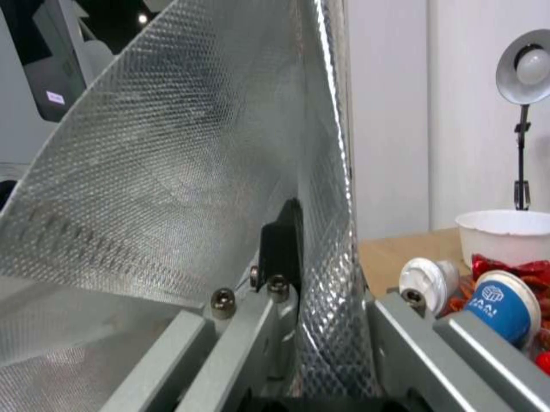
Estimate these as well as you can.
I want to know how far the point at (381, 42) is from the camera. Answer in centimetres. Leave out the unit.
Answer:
124.5
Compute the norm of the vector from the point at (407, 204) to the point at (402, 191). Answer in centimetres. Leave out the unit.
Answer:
5.6
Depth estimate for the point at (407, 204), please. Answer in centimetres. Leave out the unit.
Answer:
137.9
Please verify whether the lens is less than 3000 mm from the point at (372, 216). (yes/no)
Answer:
Yes
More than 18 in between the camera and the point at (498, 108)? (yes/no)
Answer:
Yes
